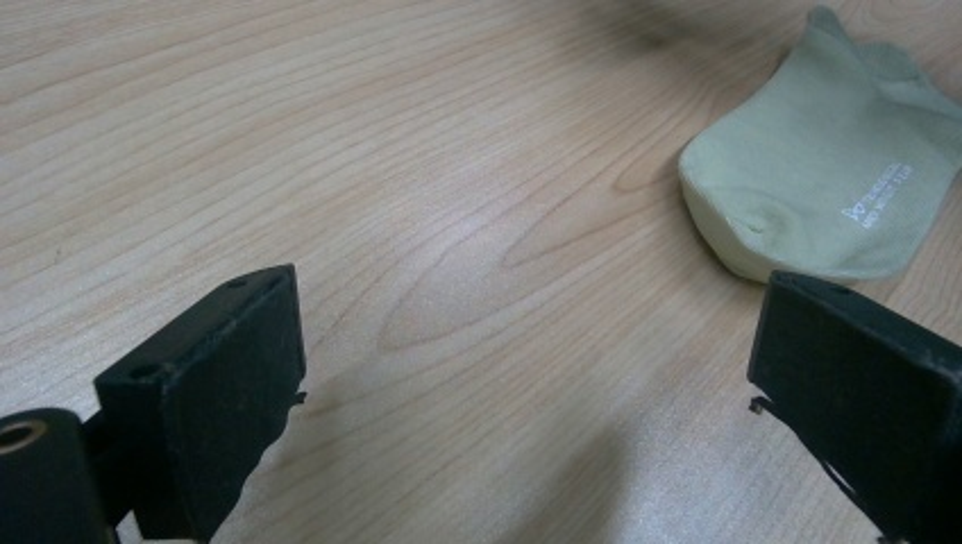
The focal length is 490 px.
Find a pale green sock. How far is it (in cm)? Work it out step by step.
Position in the image: (820, 171)
Opposite edges: (751, 100), (915, 251)
Span in the image = √((915 − 751)² + (251 − 100)²) = 223 px
Actual span ≈ 7.9 cm
Depth = focal length × actual span ÷ span in the image = 490 × 7.9 ÷ 223 = 17.4 cm
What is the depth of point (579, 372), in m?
0.120
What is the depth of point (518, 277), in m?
0.132
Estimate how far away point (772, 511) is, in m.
0.110
